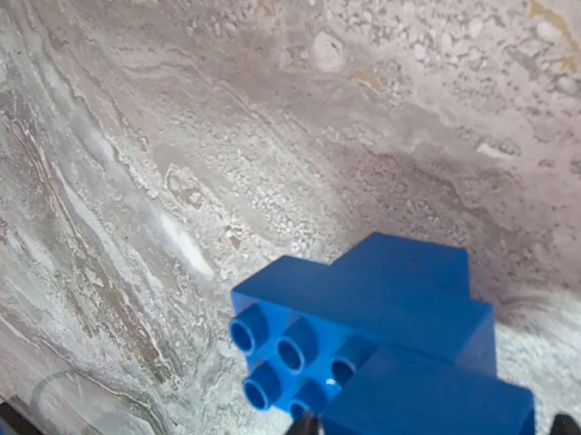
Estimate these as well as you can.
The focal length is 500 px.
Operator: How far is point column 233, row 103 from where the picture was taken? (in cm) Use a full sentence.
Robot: The camera is separated from point column 233, row 103 by 17.2 centimetres.
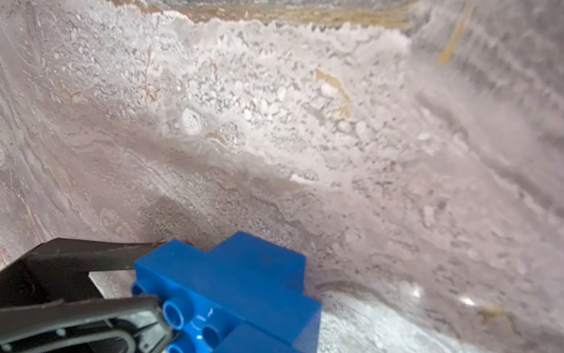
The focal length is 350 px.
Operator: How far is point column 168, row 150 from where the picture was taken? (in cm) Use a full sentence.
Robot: The camera is separated from point column 168, row 150 by 15.4 centimetres.
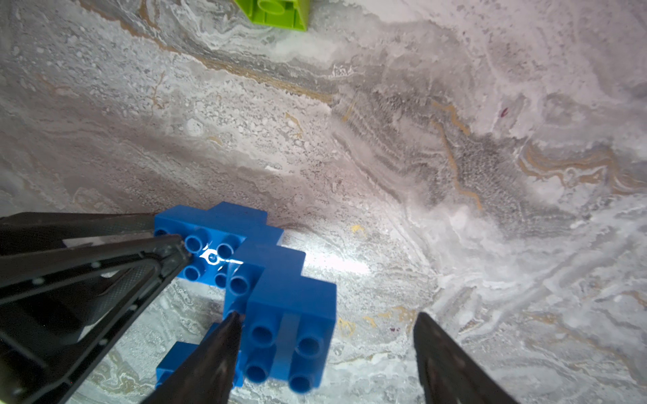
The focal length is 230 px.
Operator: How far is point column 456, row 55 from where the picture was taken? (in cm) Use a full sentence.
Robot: The camera is separated from point column 456, row 55 by 12.6 centimetres.
